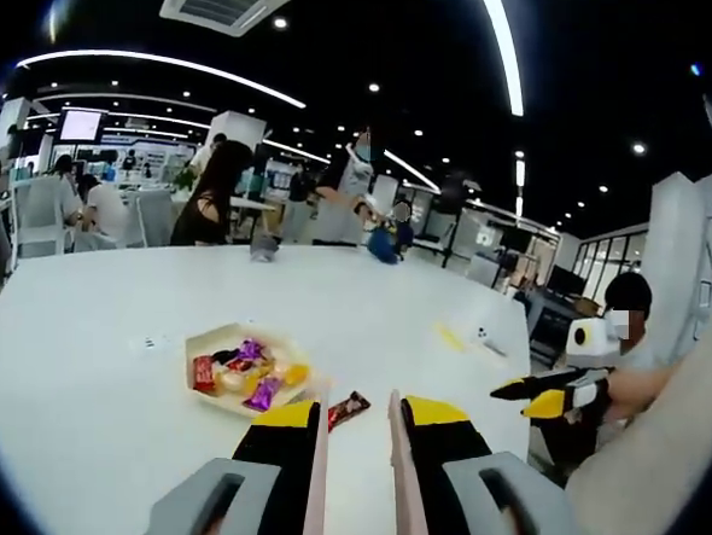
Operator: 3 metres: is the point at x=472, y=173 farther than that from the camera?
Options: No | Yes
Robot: Yes
